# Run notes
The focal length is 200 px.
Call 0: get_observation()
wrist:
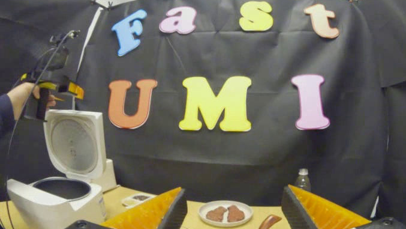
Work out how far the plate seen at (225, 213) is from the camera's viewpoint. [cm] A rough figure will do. Roughly 65 cm
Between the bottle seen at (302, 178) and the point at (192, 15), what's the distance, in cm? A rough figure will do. Roughly 113 cm
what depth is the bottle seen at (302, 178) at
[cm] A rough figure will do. Roughly 56 cm
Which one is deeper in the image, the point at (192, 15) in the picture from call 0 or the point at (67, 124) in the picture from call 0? The point at (192, 15) in the picture from call 0
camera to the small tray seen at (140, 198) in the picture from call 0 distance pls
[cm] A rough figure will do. Roughly 77 cm
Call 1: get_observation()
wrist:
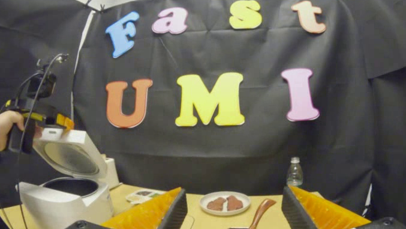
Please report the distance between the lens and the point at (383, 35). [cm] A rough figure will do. Roughly 59 cm
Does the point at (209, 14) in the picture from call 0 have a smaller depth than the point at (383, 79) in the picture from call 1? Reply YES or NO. NO
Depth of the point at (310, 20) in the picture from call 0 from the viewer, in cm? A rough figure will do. Roughly 89 cm
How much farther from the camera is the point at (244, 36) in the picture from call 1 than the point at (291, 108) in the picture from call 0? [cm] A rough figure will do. 16 cm
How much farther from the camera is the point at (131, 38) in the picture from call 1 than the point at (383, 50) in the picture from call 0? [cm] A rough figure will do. 41 cm
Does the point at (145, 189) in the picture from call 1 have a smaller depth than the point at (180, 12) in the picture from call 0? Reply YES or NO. YES
